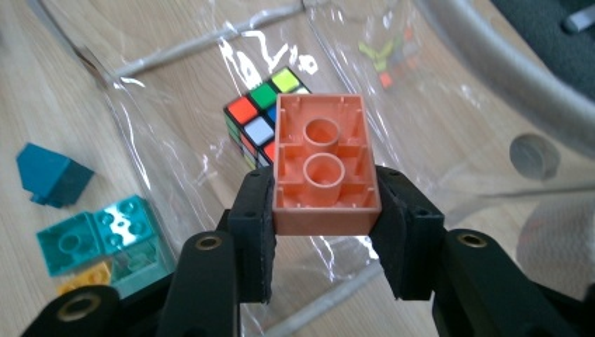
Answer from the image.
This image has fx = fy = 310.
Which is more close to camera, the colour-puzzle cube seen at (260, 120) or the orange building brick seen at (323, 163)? The orange building brick.
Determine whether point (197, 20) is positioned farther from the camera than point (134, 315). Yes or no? Yes.
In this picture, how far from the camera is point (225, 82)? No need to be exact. 10 inches.
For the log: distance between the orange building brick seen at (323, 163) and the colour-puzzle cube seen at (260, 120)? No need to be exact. 4 inches.
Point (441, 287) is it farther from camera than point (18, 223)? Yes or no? No.
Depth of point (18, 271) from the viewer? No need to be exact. 8 inches.
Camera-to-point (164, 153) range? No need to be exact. 10 inches.
